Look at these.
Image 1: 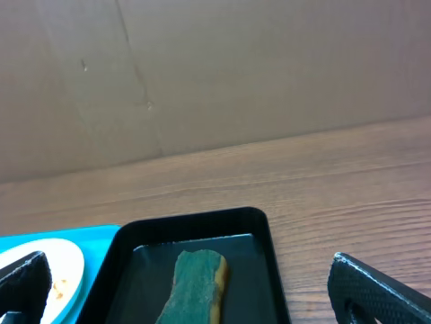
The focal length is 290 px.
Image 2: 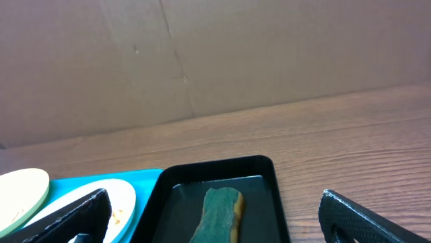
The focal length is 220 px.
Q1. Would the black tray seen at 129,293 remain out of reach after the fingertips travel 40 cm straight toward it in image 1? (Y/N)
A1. N

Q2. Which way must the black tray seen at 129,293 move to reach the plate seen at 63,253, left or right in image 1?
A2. left

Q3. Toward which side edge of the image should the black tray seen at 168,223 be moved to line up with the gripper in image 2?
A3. right

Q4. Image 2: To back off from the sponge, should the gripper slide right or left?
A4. left

